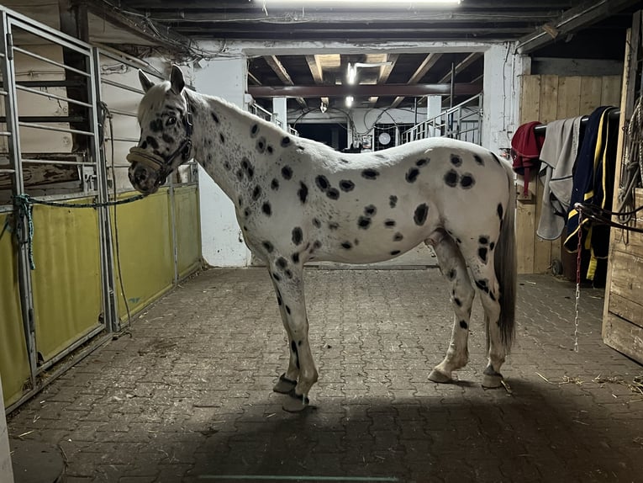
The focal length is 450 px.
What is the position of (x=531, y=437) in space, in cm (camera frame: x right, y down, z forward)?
(97, 90, 206)

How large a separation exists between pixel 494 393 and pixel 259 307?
2304 mm

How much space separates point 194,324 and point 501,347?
240 centimetres

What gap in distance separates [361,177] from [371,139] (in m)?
11.0

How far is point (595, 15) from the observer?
390 cm

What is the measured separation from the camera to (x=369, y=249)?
2.37m

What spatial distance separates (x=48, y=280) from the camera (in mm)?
2746

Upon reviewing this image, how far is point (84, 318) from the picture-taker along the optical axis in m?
3.15

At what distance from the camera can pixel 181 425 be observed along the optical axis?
7.23 ft

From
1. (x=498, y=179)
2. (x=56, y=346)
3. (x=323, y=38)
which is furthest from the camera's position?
(x=323, y=38)

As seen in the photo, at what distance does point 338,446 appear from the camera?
2004mm

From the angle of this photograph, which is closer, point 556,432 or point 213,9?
point 556,432

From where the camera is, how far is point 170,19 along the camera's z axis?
447 cm

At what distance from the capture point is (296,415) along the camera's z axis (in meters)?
2.28

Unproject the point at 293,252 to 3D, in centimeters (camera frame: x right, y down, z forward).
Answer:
(-14, 6, 225)

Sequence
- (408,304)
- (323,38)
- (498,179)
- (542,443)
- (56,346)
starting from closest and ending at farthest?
1. (542,443)
2. (498,179)
3. (56,346)
4. (408,304)
5. (323,38)

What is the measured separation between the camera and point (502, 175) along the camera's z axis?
2.39 meters

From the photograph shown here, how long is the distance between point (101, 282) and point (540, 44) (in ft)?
16.5

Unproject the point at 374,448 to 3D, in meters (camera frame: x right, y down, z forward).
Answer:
(0.24, 0.92, 1.99)

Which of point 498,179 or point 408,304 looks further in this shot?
point 408,304

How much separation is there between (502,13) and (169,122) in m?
3.81

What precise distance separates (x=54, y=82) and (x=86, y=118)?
0.31 m

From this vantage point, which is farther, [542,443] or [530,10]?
[530,10]
